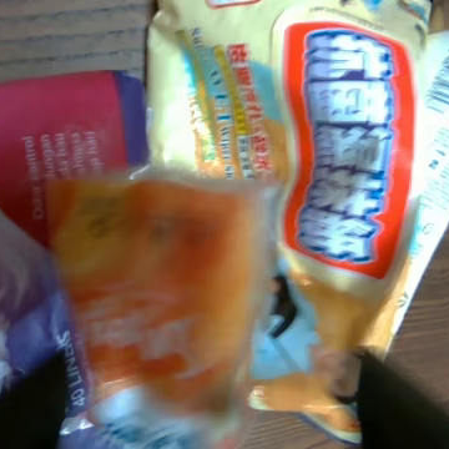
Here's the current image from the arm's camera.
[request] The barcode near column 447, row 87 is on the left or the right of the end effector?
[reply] Right, as far as I can tell.
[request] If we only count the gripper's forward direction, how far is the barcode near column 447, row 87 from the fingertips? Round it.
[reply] 11 cm forward.
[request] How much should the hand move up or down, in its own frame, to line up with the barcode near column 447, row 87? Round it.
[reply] Move 5 cm up.
